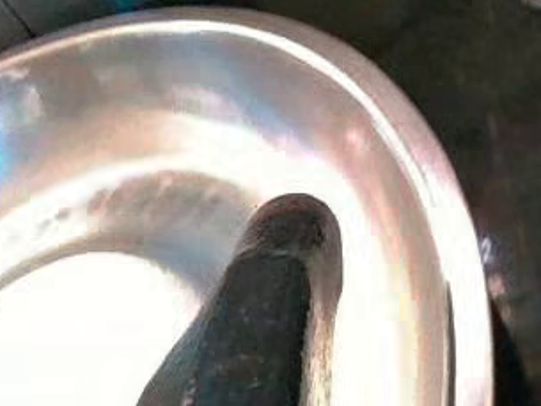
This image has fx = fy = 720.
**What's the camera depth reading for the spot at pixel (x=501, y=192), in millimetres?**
143 mm.

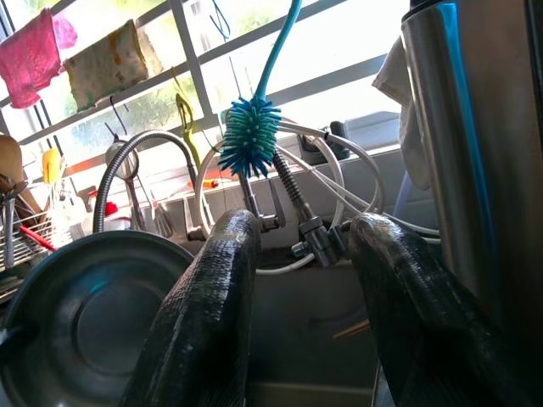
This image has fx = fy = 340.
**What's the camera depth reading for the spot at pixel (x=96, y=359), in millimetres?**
327 mm.

